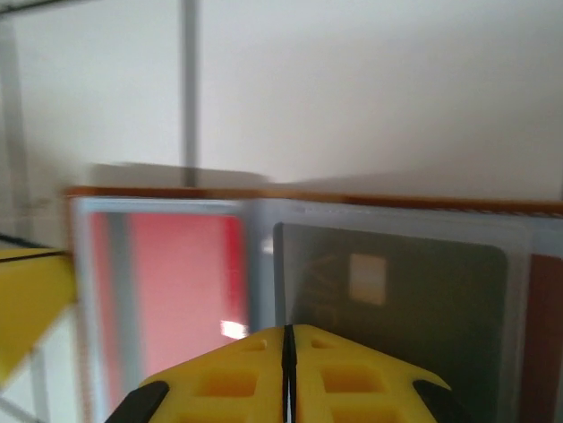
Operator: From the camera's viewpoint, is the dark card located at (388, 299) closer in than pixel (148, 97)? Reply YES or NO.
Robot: YES
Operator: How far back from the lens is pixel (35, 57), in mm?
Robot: 143mm
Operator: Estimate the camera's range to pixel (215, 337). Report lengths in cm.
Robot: 10.7cm
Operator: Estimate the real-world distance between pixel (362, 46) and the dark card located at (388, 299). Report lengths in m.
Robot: 0.063m
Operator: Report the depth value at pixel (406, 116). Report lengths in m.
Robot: 0.083m
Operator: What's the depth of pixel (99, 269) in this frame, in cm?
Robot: 12.4cm
